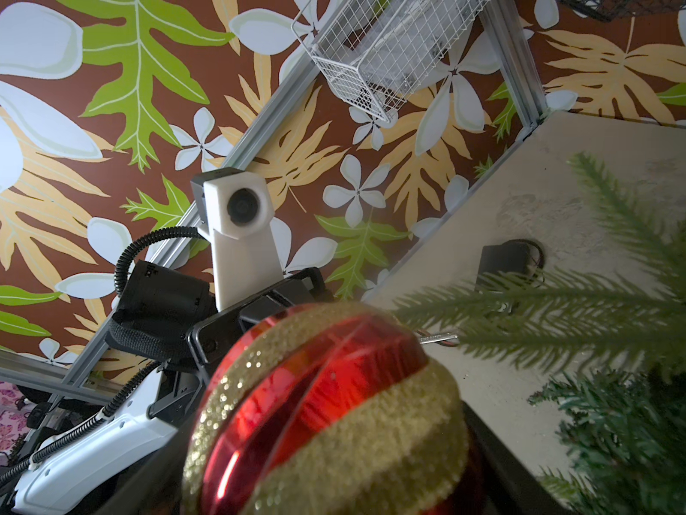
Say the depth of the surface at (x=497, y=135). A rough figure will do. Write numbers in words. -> Sixty-six centimetres
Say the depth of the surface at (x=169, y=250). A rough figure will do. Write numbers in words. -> Fifty centimetres
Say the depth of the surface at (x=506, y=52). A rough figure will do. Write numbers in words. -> Fifty-five centimetres
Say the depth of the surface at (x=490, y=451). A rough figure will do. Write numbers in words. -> Seven centimetres
